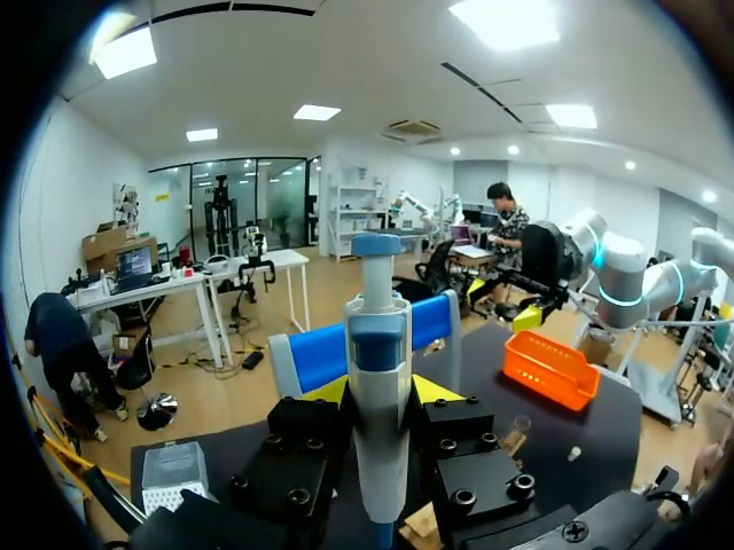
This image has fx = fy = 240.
Looking through the camera, the spot at pixel (390, 196) is about 5.18 meters away.
Looking through the camera, the spot at pixel (435, 190) is about 5.86 meters away.
Looking through the camera, the spot at pixel (471, 154) is about 4.70 meters away.
Looking through the camera, the spot at pixel (265, 262) is about 1.56 meters away.
Looking through the camera, the spot at pixel (196, 406) is about 1.14 meters away.
Looking through the camera, the spot at pixel (502, 334) is about 0.78 meters away.
The distance from the camera to the spot at pixel (452, 366) comes out to 0.40 meters.
